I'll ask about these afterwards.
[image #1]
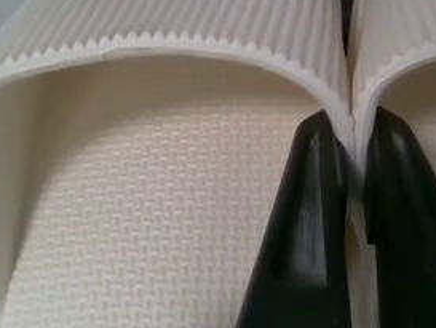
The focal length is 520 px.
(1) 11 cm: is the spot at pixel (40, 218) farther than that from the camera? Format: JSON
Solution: {"value": true}
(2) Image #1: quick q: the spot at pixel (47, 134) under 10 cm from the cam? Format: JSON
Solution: {"value": false}
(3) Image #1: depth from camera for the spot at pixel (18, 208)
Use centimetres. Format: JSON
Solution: {"value_cm": 25.0}
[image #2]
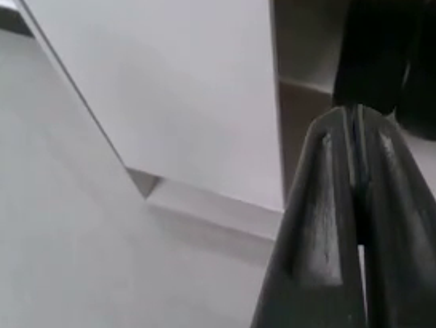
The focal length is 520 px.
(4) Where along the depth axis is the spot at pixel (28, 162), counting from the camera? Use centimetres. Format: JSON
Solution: {"value_cm": 115.0}
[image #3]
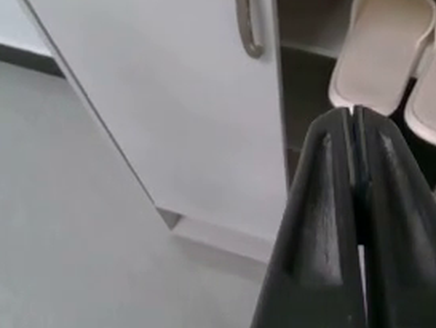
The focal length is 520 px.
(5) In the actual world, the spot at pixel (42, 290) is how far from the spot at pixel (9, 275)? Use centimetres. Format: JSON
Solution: {"value_cm": 8.8}
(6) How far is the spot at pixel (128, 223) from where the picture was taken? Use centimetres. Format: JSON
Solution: {"value_cm": 121.0}
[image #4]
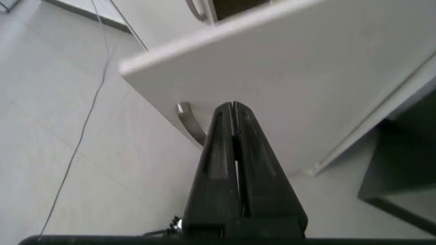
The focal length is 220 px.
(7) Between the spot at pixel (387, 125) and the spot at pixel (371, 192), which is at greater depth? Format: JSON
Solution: {"value": "spot at pixel (387, 125)"}
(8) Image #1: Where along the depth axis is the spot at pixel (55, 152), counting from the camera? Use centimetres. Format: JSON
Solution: {"value_cm": 24.8}
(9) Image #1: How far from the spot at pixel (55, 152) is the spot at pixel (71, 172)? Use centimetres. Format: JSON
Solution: {"value_cm": 1.8}
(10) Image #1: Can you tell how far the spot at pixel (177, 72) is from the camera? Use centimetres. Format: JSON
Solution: {"value_cm": 24.7}
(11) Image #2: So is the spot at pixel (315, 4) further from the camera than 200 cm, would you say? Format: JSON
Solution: {"value": false}
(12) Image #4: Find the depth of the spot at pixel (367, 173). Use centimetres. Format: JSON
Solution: {"value_cm": 80.6}
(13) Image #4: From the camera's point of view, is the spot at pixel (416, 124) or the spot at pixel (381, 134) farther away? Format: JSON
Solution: {"value": "spot at pixel (381, 134)"}
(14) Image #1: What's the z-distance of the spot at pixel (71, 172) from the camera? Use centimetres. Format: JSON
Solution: {"value_cm": 23.6}
